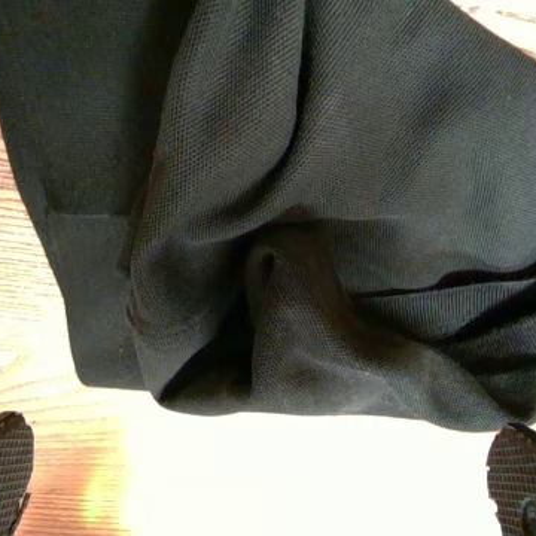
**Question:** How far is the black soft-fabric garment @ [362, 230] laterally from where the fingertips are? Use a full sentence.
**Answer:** With respect to the gripper tips, the lateral displacement of the black soft-fabric garment is 34 millimeters right.

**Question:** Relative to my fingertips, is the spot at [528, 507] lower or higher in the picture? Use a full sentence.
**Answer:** The spot at [528, 507] is lower in the picture.

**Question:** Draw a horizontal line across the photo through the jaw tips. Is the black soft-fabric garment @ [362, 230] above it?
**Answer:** Yes.

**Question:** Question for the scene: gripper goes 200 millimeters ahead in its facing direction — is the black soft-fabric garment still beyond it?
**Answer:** No.

